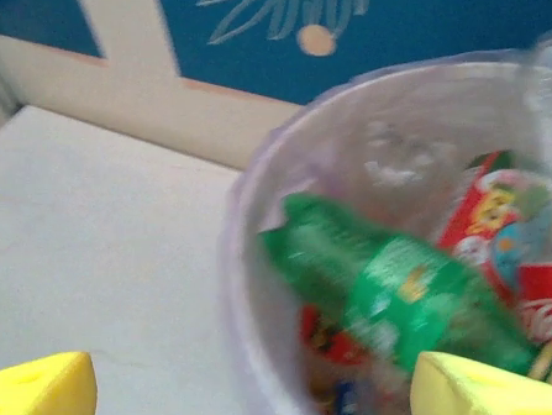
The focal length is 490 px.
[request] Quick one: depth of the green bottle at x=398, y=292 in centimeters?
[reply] 22.2
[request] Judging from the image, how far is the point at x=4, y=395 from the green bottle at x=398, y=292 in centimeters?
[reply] 17.9
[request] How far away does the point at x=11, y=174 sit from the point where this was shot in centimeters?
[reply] 70.8
